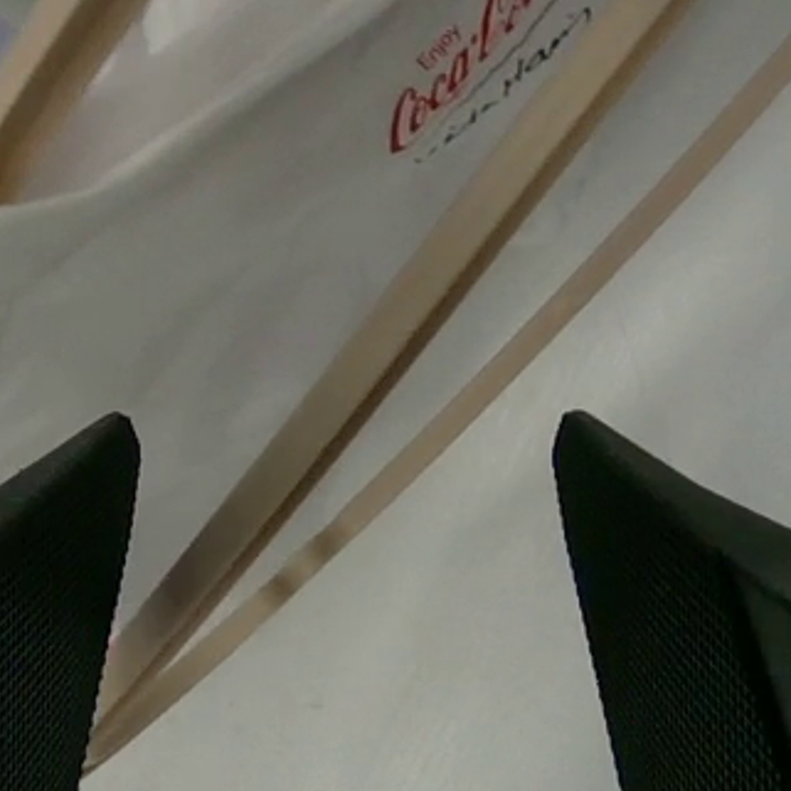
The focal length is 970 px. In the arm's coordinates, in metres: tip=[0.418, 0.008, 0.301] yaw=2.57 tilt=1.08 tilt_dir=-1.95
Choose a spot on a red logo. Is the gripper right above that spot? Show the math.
Red logo: pixel (476, 45)
Spot straight below the gripper: (584, 456)
Error right in the image ≈ 0.001 m
Error up in the image ≈ 0.100 m
Image right, in the arm's axes = (cos(yaw), sin(yaw)) = (cos(2.57), sin(2.57)) = (-0.841, 0.541)
Image up, in the arm's axes = (-sin(yaw), cos(yaw)) = (-0.541, -0.841)
Move = error right × image right + error up × image up = 0.001 × (-0.841, 0.541) + 0.100 × (-0.541, -0.841) = (-0.055, -0.084) m
New position = tip + move = (0.418, 0.008) + (-0.055, -0.084) = (0.363, -0.076) m
Distance to move = √((-0.055)² + (-0.084)²) = 0.100 m
Lined up (within 0.02 m)? 0.100 ≥ 0.02, so no
